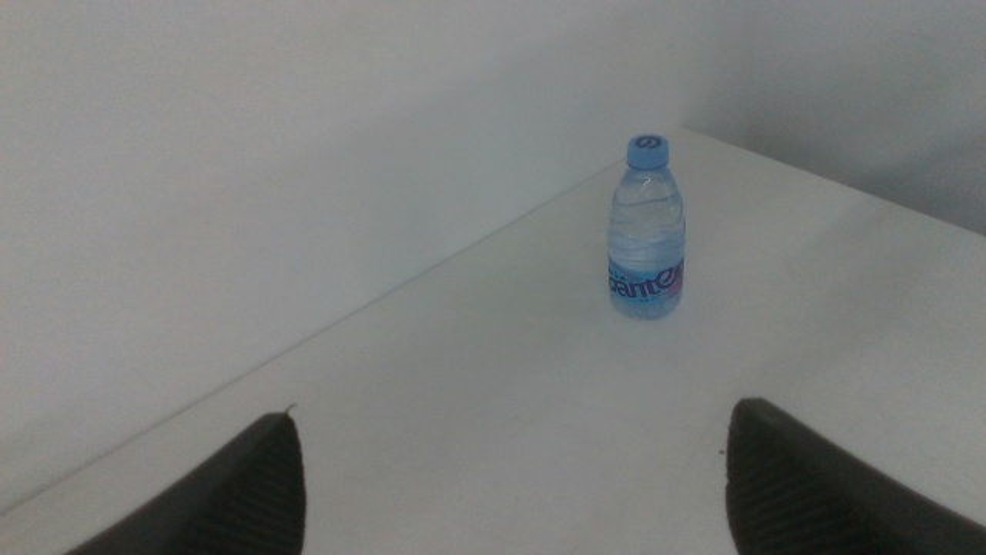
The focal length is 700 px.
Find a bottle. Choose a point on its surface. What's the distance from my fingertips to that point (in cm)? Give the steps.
Where the fingertips would meet: pixel (522, 448), depth ≈ 11.9 cm
Bottle: pixel (647, 232), depth ≈ 55.2 cm
Forward = object depth − fingertip depth = 55.2 − 11.9 = 43.3 cm
Right of the fingertips ≈ 11.3 cm
Down from the fingertips ≈ -6.7 cm
Total distance = √(forward² + right² + down²) = √(43.3² + 11.3² + (-6.7)²) = 45.2 cm
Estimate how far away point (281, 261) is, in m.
0.61
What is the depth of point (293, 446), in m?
0.11
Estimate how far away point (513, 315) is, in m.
0.65
